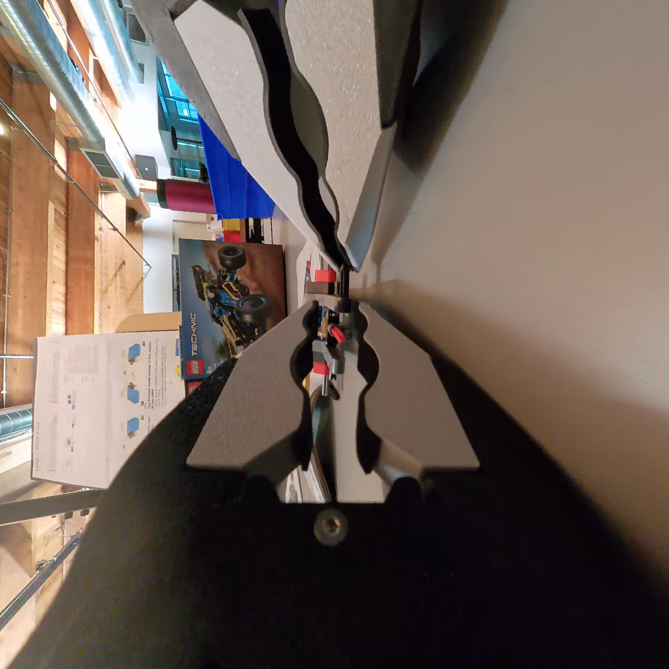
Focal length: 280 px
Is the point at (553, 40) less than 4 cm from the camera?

No.

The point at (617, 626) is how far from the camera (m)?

0.041

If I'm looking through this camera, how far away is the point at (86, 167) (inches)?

192.1

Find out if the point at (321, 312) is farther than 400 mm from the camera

No.

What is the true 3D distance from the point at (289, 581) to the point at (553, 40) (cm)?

12.0

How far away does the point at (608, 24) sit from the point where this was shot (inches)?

2.1

